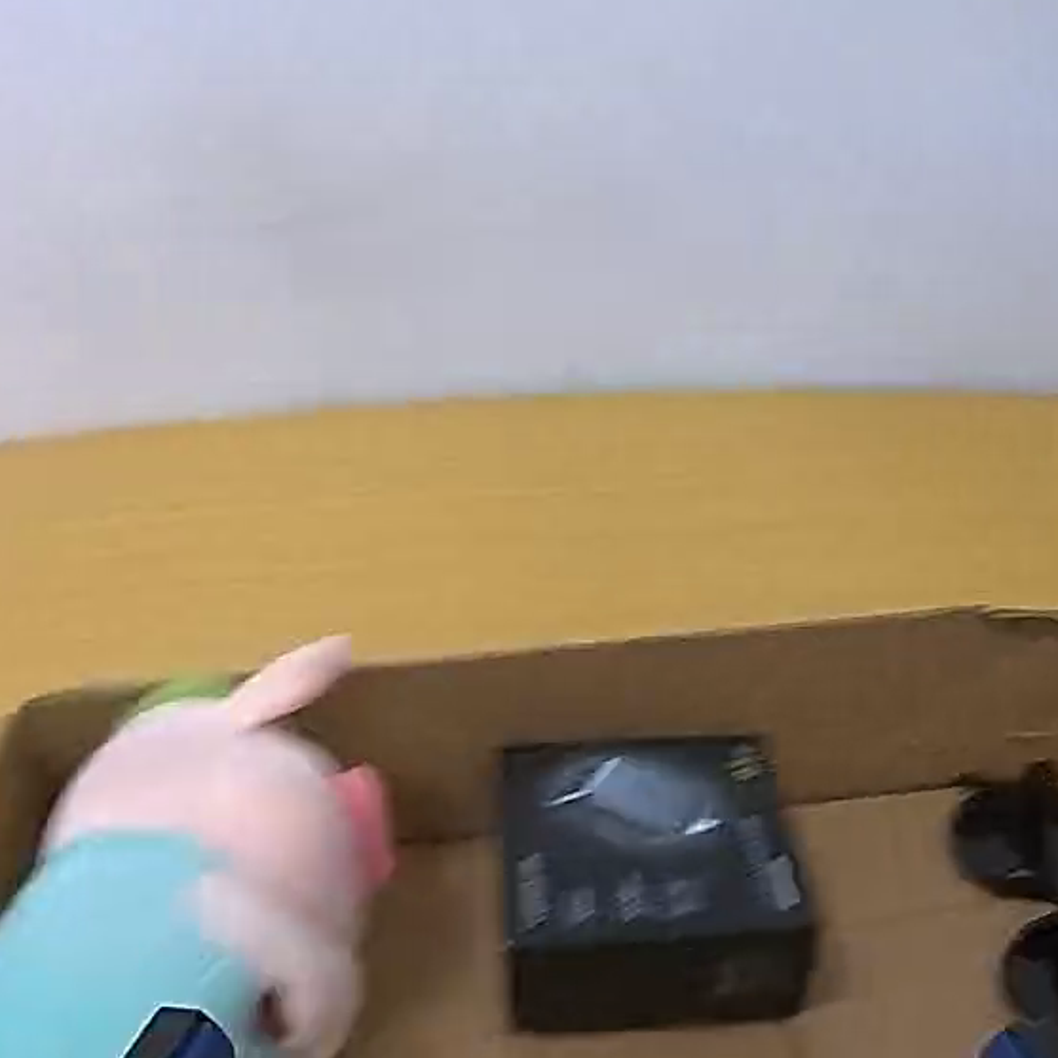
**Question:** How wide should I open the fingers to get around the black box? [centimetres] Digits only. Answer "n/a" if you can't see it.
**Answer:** 9.8

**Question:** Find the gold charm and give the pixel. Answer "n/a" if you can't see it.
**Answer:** n/a

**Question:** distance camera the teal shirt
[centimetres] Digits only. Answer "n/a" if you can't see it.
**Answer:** 28.3

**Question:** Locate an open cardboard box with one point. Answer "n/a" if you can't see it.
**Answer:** 726,684

